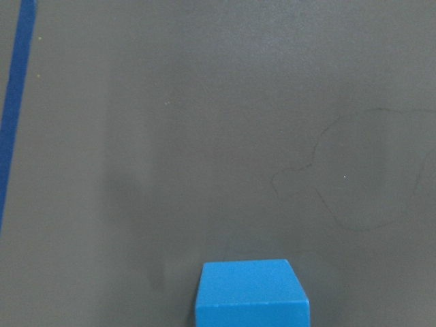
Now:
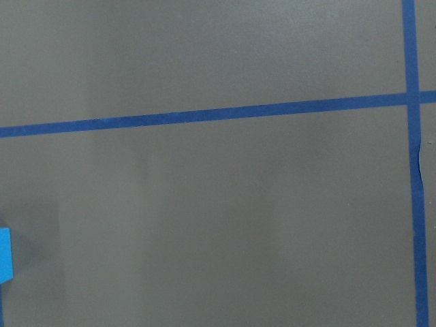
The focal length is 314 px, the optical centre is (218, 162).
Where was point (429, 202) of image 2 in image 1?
[41, 38]
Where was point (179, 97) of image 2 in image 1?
out of view
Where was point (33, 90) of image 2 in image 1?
out of view
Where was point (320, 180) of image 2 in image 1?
out of view
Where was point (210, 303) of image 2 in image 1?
out of view
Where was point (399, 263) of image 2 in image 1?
out of view
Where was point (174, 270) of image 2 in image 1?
out of view
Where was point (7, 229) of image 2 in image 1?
out of view
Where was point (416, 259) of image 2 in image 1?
[7, 117]
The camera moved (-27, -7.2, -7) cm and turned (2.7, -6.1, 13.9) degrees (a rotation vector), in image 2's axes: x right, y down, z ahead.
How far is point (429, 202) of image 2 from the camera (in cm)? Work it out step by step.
In image 1: (41, 38)
Lens distortion: small
With the camera's turn undone = (41, 38) rotated by (-2.7, 6.1, -13.9) degrees = (64, 100)
Shift in x = 64 - 429 = -365 px
Pixels from centre = 64 - 218 = -154 px
Depth = (focal length * move right - pixels from centre * move ahead) / shift = (314 * (-27) - (-154) * (-7)) / (-365) = (-8478 - 1078) / (-365) = -9556 / (-365) = 26.2 cm
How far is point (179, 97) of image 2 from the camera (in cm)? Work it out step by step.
In image 1: out of view, so can't triangulate
Depth by eye ≈ 28.2 cm
